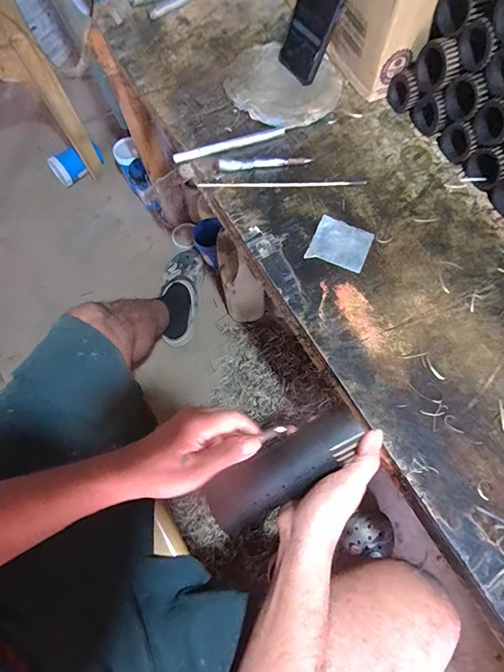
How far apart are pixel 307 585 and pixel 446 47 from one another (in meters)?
0.617

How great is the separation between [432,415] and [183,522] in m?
0.613

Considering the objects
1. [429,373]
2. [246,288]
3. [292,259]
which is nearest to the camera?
[429,373]

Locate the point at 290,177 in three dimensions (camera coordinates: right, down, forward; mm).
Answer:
(52, -217, 506)

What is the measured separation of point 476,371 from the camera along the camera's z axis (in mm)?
413

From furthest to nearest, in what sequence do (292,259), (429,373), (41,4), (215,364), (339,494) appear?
1. (41,4)
2. (215,364)
3. (292,259)
4. (429,373)
5. (339,494)

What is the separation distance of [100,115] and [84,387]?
1133mm

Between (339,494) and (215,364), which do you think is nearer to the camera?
(339,494)

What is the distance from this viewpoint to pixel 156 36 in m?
0.595

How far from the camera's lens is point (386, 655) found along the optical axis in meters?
0.327

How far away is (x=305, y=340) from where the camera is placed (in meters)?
0.452

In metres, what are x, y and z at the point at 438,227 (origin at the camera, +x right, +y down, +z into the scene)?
(0.242, -0.141, 0.481)

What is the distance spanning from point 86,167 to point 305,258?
0.977 meters

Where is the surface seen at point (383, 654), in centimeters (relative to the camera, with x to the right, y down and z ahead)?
(11.7, 28.1, 32.7)

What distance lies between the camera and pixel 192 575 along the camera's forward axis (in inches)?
17.66

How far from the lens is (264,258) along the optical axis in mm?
464

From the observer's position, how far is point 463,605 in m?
0.733

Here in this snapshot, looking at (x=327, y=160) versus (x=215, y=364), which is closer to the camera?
(x=327, y=160)

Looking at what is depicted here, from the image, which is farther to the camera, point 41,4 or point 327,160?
point 41,4

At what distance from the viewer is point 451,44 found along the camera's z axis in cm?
45.3

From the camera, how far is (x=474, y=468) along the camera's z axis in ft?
1.230

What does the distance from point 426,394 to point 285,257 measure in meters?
0.229

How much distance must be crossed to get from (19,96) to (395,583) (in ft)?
5.463
